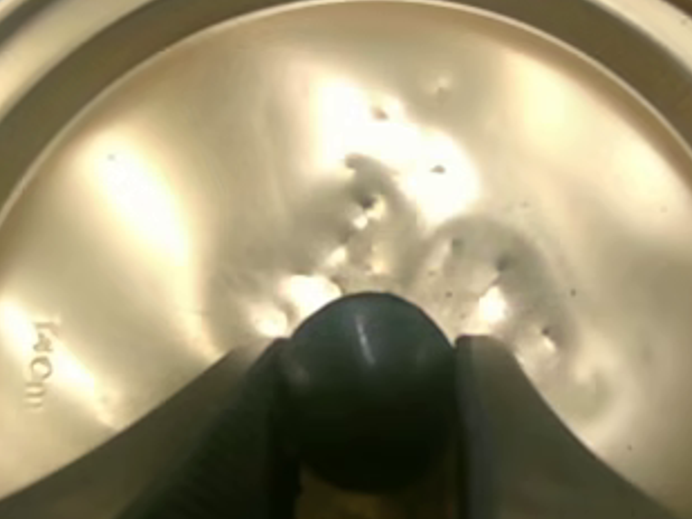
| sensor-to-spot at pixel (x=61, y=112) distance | 0.157m |
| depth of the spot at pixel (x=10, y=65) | 0.152m |
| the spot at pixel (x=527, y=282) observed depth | 0.151m |
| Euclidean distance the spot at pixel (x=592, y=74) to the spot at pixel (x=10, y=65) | 0.101m |
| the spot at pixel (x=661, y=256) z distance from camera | 0.151m |
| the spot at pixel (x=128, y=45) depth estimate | 0.156m |
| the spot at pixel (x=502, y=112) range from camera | 0.154m |
